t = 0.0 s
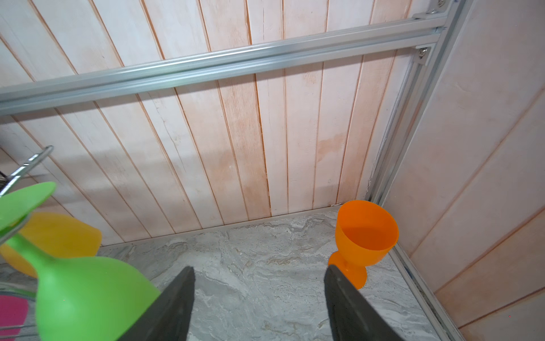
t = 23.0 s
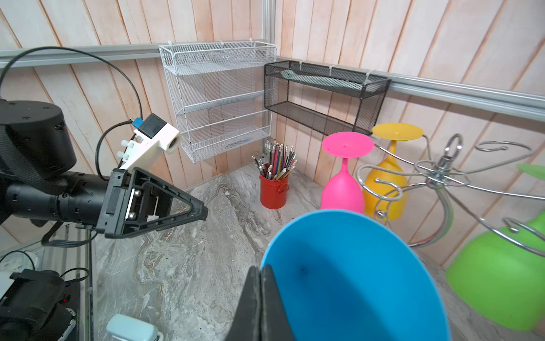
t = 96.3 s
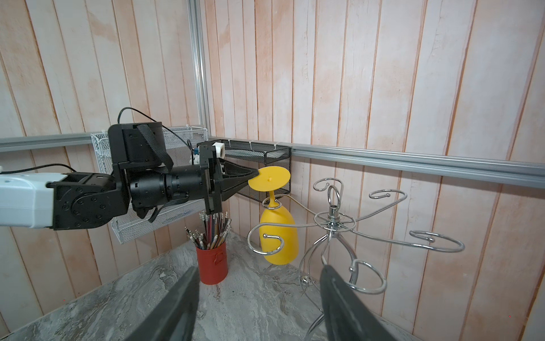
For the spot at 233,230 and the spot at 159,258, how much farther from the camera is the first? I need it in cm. Looks like 17.0 cm.
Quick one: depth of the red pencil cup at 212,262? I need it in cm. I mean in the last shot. That's 56.5 cm.
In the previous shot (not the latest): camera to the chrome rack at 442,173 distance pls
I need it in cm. 24.2 cm.
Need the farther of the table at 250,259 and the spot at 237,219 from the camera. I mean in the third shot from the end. The spot at 237,219 is further away.
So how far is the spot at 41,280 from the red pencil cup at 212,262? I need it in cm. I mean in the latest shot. Roughly 49.6 cm.
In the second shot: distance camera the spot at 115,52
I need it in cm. Looks like 47.5 cm.
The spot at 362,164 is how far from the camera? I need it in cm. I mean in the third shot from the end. Roughly 46.8 cm from the viewpoint.
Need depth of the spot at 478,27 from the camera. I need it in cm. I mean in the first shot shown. That's 25.6 cm.
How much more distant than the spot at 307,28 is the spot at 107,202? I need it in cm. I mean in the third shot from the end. My estimate is 16.7 cm.
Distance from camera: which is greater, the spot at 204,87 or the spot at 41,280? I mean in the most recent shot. The farther one is the spot at 204,87.
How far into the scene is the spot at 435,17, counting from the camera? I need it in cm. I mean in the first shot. Estimated at 26.4 cm.
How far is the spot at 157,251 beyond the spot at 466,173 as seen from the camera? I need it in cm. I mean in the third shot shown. The spot at 157,251 sits 46.5 cm further back.
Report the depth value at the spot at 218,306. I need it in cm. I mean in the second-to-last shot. The spot at 218,306 sits about 41.5 cm away.
